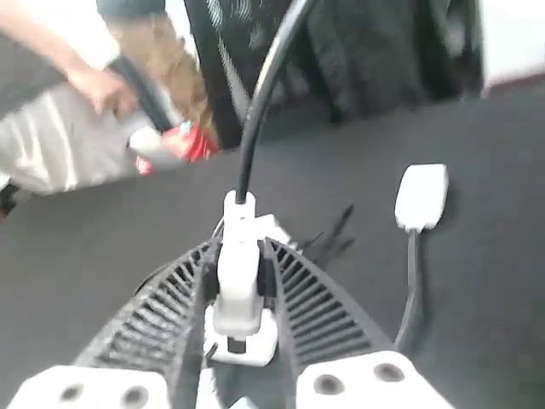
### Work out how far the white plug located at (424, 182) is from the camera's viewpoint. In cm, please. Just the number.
31.3

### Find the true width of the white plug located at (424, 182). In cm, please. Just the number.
3.6

